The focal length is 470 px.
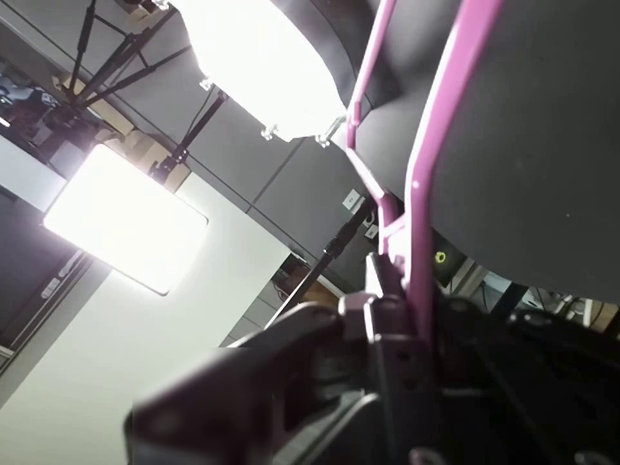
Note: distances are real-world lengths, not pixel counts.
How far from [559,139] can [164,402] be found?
0.242 meters

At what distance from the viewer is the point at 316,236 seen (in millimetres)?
2875

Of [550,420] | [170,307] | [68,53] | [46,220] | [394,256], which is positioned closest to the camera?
[550,420]

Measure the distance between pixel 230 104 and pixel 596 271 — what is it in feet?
7.520

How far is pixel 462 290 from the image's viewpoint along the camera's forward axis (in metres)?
2.352

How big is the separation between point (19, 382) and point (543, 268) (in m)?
2.931

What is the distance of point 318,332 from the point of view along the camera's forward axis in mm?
114

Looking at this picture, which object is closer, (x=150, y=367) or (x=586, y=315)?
(x=586, y=315)

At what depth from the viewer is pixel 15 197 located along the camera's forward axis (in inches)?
116.42

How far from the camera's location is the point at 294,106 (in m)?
0.432

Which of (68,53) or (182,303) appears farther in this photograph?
(182,303)

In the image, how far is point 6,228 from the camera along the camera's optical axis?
2.970 meters

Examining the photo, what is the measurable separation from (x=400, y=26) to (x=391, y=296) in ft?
0.606

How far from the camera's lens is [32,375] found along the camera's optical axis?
260.8 centimetres

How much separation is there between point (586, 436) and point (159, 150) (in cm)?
249.6

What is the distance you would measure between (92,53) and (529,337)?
7.323ft

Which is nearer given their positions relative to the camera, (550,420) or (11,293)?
(550,420)

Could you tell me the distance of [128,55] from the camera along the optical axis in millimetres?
1875

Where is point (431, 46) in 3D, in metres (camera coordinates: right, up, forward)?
(0.066, 0.101, 0.259)

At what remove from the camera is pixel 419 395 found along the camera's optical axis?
8.6 cm

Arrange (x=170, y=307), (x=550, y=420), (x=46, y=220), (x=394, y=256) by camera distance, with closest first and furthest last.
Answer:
1. (x=550, y=420)
2. (x=394, y=256)
3. (x=46, y=220)
4. (x=170, y=307)

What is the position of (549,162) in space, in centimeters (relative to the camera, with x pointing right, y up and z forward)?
(14.0, 4.1, 27.6)

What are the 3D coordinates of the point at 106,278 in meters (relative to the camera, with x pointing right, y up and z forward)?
(-1.133, -0.258, 2.650)
